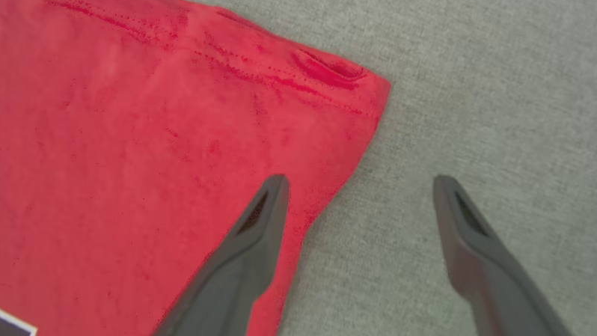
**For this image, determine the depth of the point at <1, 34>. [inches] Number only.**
7.5

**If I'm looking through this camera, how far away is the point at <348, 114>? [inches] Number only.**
6.5

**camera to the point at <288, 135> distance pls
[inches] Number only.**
6.6

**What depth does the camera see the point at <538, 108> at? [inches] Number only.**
6.1

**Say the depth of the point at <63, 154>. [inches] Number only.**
7.1

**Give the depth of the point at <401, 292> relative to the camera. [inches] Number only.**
6.2

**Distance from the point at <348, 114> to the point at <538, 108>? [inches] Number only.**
3.5

